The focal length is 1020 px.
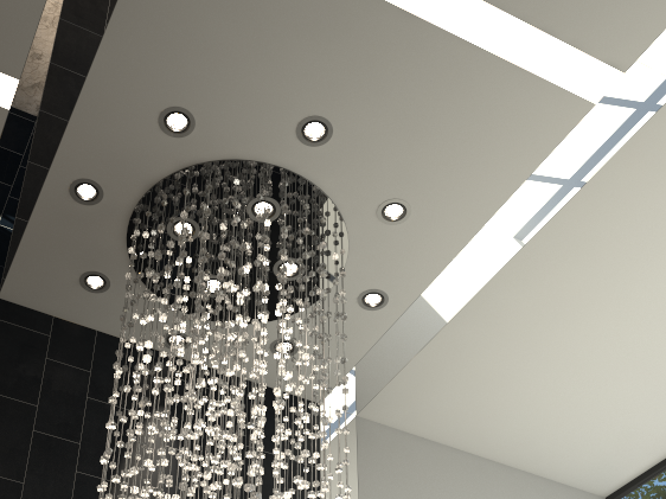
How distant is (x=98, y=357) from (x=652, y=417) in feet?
12.8

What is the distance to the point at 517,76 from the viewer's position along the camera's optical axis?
543 cm

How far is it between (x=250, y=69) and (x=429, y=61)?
0.87 meters

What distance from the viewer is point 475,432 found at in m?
7.52

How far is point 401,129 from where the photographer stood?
18.5 ft

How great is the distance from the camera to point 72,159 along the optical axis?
569cm

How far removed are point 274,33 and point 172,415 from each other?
252 centimetres

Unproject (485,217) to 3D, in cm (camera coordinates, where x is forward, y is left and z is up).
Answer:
(606, -85, 16)

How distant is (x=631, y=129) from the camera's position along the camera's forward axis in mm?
5679

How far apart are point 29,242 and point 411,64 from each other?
2.42 meters

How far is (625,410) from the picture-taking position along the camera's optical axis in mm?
7362

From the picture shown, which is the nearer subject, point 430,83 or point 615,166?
point 430,83

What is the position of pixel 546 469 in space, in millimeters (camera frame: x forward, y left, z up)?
(7883, -1652, -1678)

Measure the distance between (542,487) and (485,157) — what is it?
320 centimetres

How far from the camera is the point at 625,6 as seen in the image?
17.1 feet

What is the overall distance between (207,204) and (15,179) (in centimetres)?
113

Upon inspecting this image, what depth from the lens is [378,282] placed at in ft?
21.0

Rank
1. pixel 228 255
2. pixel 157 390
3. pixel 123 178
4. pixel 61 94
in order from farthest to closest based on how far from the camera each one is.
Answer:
pixel 228 255
pixel 123 178
pixel 61 94
pixel 157 390

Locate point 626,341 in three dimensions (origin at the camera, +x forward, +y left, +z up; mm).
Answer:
(6841, -1882, -610)

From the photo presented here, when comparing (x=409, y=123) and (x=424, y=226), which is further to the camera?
(x=424, y=226)

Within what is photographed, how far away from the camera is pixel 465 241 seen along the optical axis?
619cm

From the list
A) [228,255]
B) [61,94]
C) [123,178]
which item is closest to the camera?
[61,94]

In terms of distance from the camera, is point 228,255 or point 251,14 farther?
point 228,255
